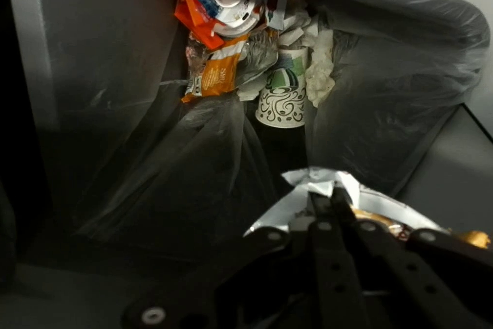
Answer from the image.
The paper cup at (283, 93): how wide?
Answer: 2.3 in
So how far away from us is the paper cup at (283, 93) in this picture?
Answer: 20.4 in
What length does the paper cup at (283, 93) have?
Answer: 4.3 in
